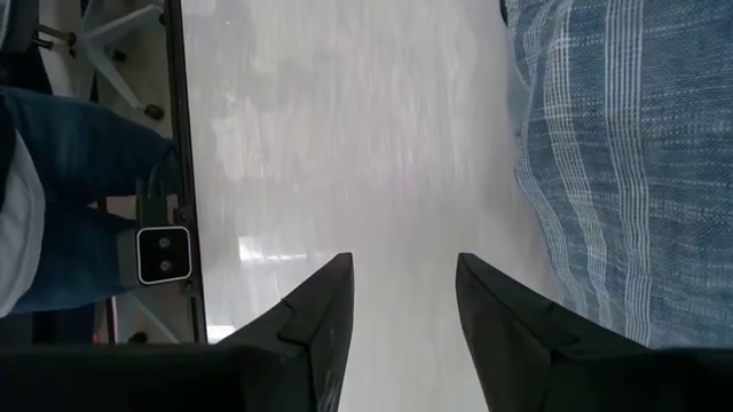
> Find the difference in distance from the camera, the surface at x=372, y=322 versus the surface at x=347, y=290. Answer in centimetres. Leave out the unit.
17
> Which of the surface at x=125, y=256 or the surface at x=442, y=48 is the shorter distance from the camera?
surface at x=442, y=48
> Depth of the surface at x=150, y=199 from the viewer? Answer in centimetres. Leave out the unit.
29
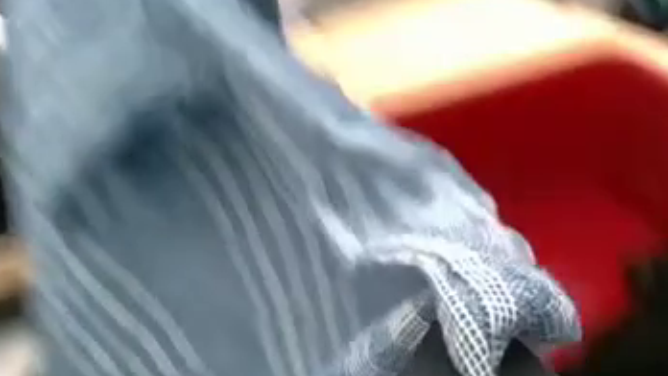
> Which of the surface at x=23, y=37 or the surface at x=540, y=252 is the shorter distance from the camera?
surface at x=23, y=37
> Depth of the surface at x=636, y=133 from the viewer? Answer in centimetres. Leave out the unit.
75
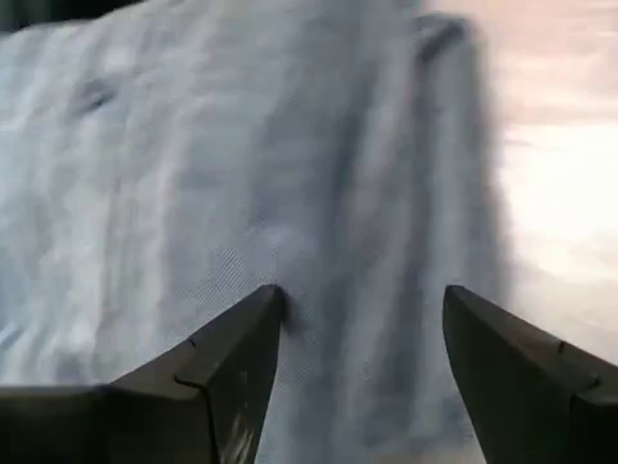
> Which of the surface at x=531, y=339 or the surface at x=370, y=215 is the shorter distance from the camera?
surface at x=531, y=339
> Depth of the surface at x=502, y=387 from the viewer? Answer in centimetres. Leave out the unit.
8
